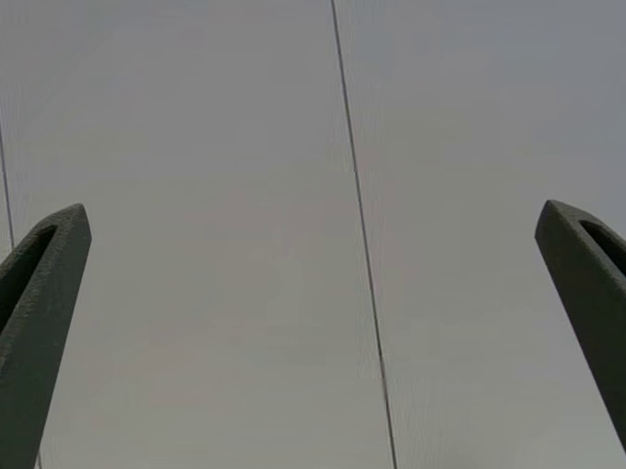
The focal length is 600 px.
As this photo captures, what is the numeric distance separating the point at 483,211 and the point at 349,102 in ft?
0.63

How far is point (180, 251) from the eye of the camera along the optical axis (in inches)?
25.13

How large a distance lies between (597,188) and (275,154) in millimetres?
363

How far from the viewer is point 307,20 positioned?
0.65 metres

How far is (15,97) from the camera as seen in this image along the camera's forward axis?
0.61 metres

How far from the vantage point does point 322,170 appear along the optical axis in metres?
0.65

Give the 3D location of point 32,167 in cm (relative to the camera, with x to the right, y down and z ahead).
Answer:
(-30.1, -7.2, 61.8)

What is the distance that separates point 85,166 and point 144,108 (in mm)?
90

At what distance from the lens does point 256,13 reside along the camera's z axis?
0.64 m

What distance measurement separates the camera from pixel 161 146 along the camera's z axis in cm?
63.2

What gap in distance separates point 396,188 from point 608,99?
0.26 m

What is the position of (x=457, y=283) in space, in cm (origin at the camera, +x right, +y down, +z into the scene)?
(15.9, 5.5, 67.3)

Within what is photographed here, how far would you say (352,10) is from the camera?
0.65 m

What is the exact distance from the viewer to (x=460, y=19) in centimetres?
66.4

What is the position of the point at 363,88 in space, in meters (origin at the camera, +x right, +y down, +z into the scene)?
(0.053, -0.159, 0.654)

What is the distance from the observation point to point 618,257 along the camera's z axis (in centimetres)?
10.7

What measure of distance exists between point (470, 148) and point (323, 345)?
0.27 meters

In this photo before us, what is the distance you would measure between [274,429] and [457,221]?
30.9 cm
